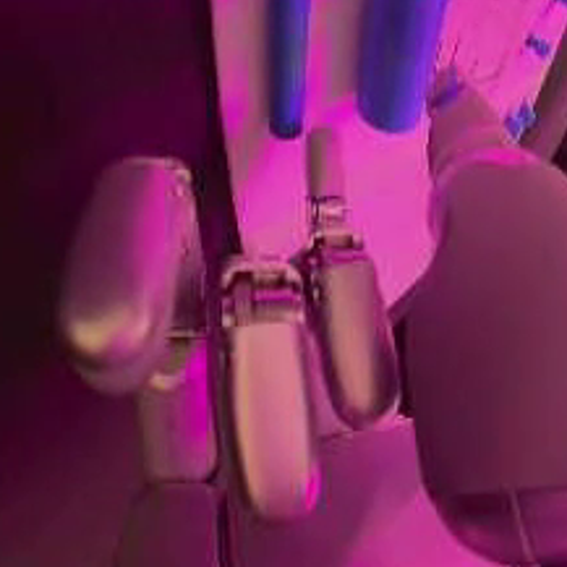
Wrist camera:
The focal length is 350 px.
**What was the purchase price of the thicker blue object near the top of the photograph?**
The photograph does not show its price.

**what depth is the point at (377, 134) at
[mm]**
Roughly 187 millimetres

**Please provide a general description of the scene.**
The scene is bathed in strong magenta light, with several rounded, jointed mechanical fingers in the foreground and a large smooth rounded form on the right. Two blue, rod-like objects extend from the top edge over a pale surface, and small blue pieces are visible at the upper right. The left side is largely dark.

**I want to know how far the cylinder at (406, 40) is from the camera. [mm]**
Roughly 115 millimetres

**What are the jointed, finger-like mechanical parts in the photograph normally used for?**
They are normally used for grasping and holding objects.

